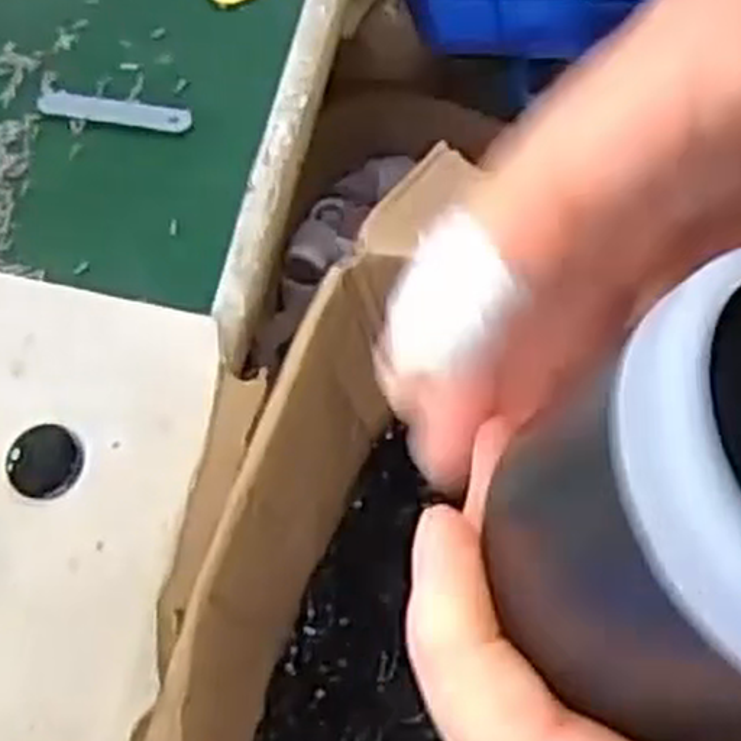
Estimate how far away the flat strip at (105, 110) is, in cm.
67.9
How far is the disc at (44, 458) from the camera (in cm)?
58.4
